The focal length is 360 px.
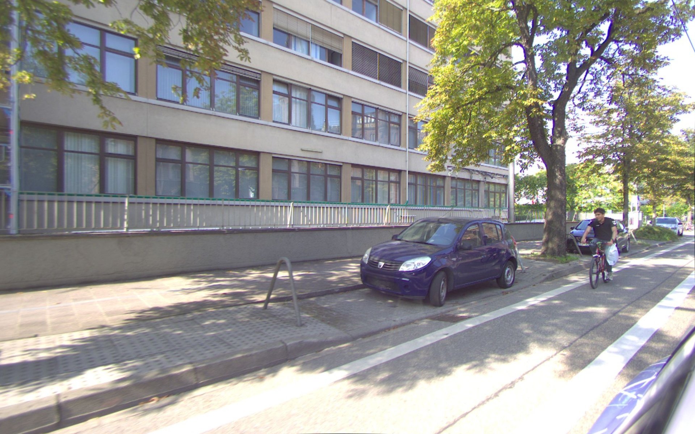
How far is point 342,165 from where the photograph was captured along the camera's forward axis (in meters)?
23.1

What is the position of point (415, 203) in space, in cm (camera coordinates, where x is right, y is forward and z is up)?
(567, 2790, 72)

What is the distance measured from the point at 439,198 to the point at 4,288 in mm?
28999

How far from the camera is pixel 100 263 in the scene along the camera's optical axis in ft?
22.9

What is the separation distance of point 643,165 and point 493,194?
1722cm

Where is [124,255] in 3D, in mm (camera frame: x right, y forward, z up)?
(-4401, 7253, -839)

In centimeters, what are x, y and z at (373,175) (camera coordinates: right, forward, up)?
(217, 2542, 253)

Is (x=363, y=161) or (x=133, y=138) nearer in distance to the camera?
(x=133, y=138)

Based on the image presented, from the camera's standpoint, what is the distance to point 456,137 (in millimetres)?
14760

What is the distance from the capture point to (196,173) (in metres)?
17.5

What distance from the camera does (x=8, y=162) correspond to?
930 cm

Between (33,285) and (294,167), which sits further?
(294,167)

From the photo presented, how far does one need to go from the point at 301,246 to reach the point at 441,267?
14.8 ft

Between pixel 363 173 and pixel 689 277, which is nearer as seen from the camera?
pixel 689 277

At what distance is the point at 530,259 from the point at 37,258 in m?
12.3

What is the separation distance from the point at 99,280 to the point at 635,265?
14.1 meters

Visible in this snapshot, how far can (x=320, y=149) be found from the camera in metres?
21.6

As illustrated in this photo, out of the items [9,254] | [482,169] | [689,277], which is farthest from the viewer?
[482,169]

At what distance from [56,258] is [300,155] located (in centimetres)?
1518

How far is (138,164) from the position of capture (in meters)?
15.5

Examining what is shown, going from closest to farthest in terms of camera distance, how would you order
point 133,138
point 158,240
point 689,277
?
1. point 158,240
2. point 689,277
3. point 133,138

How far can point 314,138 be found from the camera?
21411 mm

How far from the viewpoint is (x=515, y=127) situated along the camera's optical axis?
14.7 m
